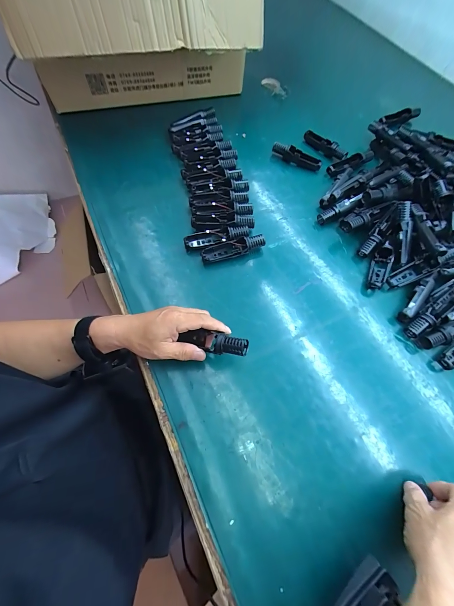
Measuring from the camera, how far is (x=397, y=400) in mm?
373

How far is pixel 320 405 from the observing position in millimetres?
363

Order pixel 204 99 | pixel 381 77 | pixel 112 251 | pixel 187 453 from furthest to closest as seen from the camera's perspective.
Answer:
1. pixel 381 77
2. pixel 204 99
3. pixel 112 251
4. pixel 187 453

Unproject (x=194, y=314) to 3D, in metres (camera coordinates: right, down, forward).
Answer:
(-0.046, 0.017, 0.346)

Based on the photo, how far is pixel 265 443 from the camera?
0.34 metres

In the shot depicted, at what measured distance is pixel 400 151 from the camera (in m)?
0.57

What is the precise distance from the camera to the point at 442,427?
0.36 metres

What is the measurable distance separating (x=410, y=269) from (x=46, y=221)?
163.5 centimetres

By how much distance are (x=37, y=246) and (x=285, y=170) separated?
136.0 centimetres

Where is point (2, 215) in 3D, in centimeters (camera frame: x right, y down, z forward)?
(-116.4, -45.3, 127.8)

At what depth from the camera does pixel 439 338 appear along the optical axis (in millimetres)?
395

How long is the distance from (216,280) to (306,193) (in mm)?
310

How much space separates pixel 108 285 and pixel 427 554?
3.551 feet

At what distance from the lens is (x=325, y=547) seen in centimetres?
29.9

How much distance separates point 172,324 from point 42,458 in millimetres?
183

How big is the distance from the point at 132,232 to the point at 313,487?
516 mm

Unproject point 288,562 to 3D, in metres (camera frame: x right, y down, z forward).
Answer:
(0.072, 0.304, 0.290)

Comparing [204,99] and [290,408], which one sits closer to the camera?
[290,408]

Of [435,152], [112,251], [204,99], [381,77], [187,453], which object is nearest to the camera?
[187,453]

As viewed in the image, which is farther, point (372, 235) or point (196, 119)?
point (196, 119)

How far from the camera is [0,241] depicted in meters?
1.24

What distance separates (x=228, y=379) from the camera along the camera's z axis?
37.4cm
